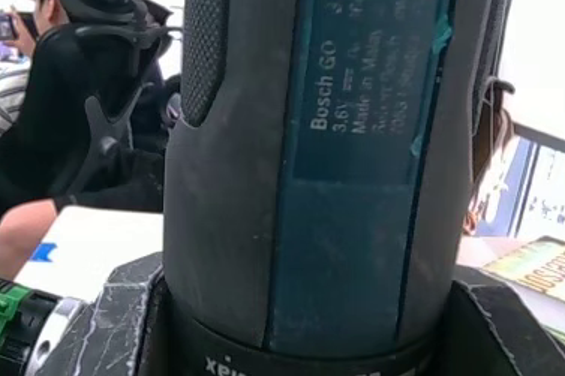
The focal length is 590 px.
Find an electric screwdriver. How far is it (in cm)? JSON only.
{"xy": [316, 167], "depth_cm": 6.1}
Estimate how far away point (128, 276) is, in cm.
8.0
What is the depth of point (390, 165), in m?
0.061
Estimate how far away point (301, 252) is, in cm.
6.3
